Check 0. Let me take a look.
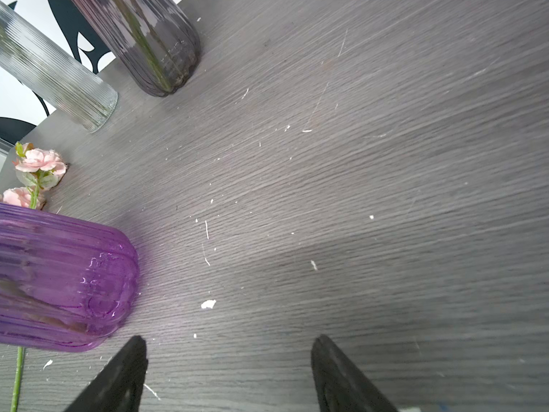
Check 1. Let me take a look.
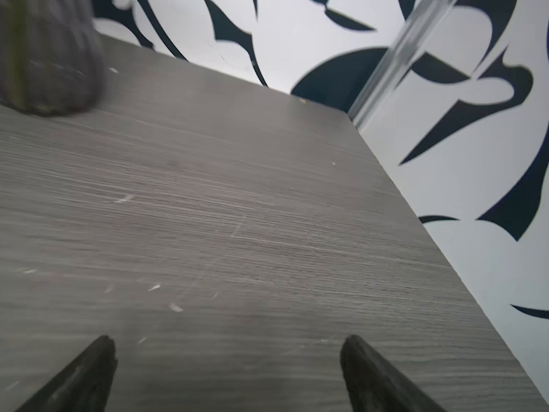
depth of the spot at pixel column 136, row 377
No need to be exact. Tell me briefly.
About 111 millimetres.
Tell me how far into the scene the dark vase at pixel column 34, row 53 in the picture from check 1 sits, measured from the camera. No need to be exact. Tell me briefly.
Approximately 164 millimetres.
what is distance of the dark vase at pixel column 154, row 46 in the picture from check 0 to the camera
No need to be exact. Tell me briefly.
It's 246 millimetres away.
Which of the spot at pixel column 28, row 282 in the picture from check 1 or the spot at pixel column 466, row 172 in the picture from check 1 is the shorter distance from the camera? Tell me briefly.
Closer: the spot at pixel column 28, row 282 in the picture from check 1
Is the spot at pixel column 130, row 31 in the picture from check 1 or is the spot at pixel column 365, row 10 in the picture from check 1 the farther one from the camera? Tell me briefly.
The spot at pixel column 365, row 10 in the picture from check 1, I'd say.
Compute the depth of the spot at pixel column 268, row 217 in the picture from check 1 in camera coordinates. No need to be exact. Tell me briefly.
Somewhere near 228 millimetres.
